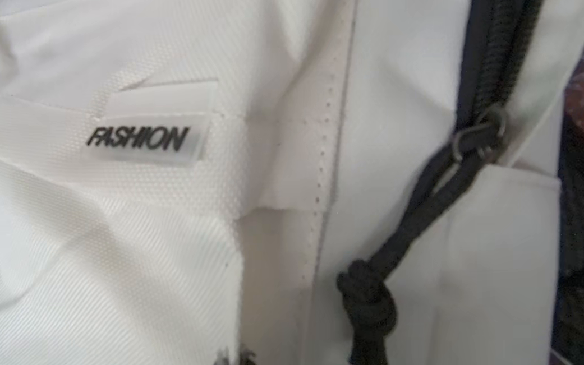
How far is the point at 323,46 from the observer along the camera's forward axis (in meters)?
0.109

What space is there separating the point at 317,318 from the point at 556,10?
0.339ft

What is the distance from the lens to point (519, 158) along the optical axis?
0.110m

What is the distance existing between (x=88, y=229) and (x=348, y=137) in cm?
8.9

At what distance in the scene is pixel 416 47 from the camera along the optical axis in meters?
0.109

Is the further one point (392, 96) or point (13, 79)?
point (13, 79)

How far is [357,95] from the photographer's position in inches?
4.27

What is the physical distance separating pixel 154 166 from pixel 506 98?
9.7cm

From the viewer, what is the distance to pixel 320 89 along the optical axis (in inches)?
4.29

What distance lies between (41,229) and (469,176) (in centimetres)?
13.7

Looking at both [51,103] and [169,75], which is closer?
[169,75]

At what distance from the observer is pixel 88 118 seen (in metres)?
0.128

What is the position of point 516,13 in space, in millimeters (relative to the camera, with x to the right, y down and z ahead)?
(59, -43, 110)

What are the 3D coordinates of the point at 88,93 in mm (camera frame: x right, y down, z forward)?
(-79, -32, 134)

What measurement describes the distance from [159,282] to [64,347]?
40 millimetres

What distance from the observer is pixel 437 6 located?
0.110 metres

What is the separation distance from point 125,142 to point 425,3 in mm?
96

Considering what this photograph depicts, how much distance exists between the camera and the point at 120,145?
113 mm

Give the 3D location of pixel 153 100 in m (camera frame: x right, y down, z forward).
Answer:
(-0.045, -0.025, 0.116)

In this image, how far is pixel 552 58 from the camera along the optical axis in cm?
10.9
